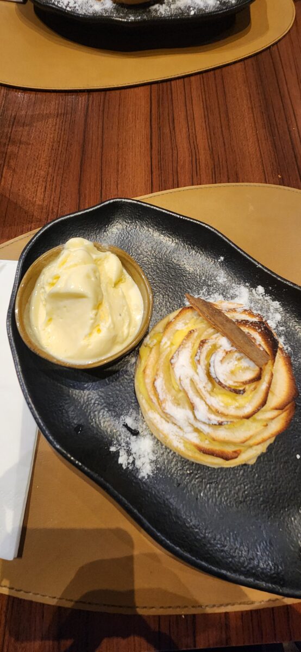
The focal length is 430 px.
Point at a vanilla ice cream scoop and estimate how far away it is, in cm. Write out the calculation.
Pixel: (85, 304)
Edges: (80, 363), (91, 242)
Size in the image = sqrt((91 - 80)^2 + (363 - 242)^2) = 121 px
Real size ≈ 7.2 cm
Distance = focal length * real size / size in the image = 430 * 7.2 / 121 = 25.6 cm
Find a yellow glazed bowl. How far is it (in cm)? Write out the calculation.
Pixel: (30, 286)
Edges: (15, 313), (151, 297)
Size in the image = sqrt((151 - 15)^2 + (313 - 297)^2) = 137 px
Real size ≈ 8.4 cm
Distance = focal length * real size / size in the image = 430 * 8.4 / 137 = 26.4 cm
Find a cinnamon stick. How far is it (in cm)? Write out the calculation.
Pixel: (229, 330)
Edges: (186, 294), (265, 362)
Size in the image = sqrt((265 - 186)^2 + (362 - 294)^2) = 104 px
Real size ≈ 6.4 cm
Distance = focal length * real size / size in the image = 430 * 6.4 / 104 = 26.5 cm
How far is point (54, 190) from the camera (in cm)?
38.3
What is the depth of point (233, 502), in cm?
25.5
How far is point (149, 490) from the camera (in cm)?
25.3
